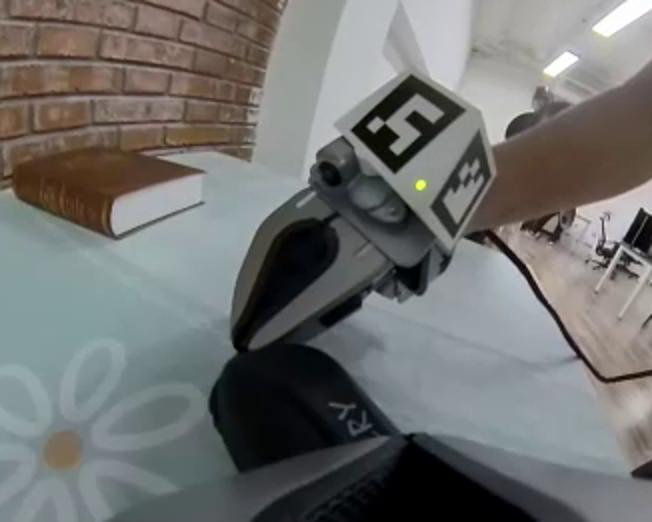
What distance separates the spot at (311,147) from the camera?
1.027 meters
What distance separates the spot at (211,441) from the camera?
0.145 meters
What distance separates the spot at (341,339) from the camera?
0.242 meters
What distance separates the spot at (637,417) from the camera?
1.093 meters
